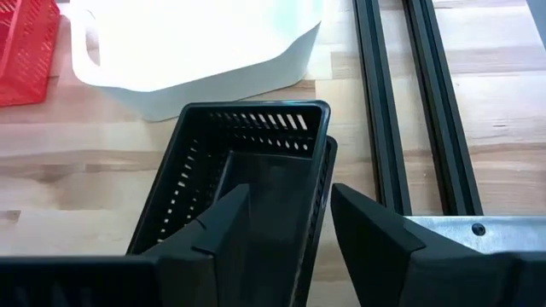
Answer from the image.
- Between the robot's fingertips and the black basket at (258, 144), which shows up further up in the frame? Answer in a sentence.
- The black basket at (258, 144) is further up in the frame.
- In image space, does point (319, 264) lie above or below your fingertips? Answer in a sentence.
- Point (319, 264) appears below the fingertips in the image.
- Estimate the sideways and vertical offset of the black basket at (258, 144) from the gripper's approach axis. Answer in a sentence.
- To center the black basket at (258, 144) on the tool axis, the gripper moves 0.021 m left and 0.021 m down.
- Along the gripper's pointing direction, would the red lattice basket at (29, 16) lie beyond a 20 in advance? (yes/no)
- no
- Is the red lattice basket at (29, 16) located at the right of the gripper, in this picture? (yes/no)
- no
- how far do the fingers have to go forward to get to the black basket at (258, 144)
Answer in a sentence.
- In the pointing direction, the distance still to close between the jaws and the black basket at (258, 144) is 0.126 m.
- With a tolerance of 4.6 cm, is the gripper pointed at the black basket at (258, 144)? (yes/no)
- yes
